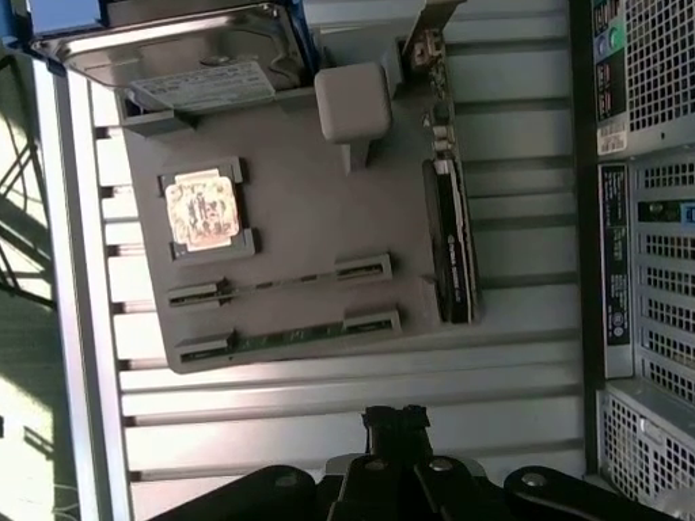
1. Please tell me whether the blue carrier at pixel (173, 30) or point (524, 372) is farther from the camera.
point (524, 372)
